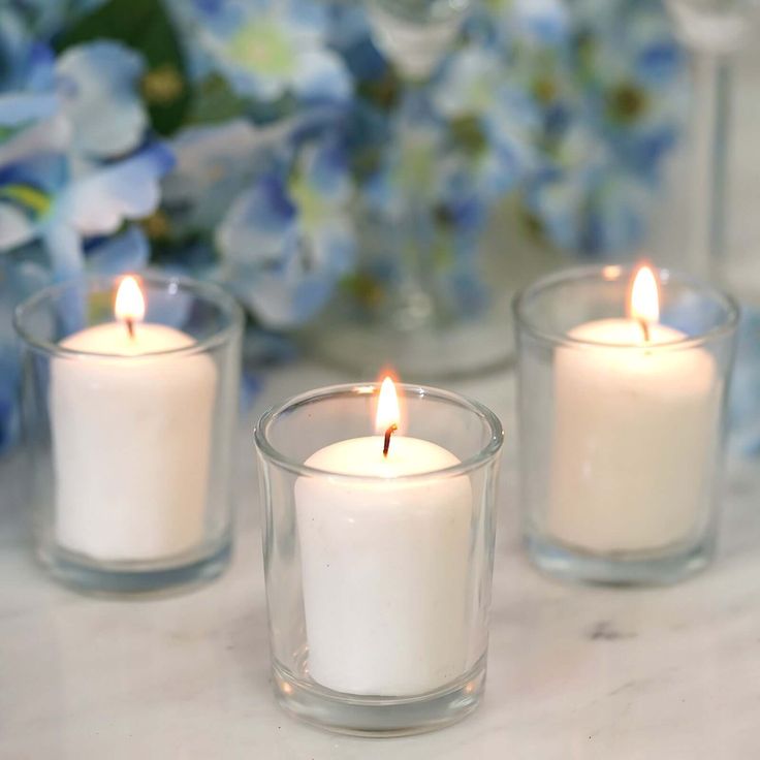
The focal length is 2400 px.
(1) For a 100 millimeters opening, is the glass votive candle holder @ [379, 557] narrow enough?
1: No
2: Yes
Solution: 2: Yes
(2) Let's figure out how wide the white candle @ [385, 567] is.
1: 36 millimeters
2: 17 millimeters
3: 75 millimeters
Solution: 1: 36 millimeters
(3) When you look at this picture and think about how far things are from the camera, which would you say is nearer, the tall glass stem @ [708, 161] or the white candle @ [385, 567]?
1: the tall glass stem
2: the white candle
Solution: 2: the white candle
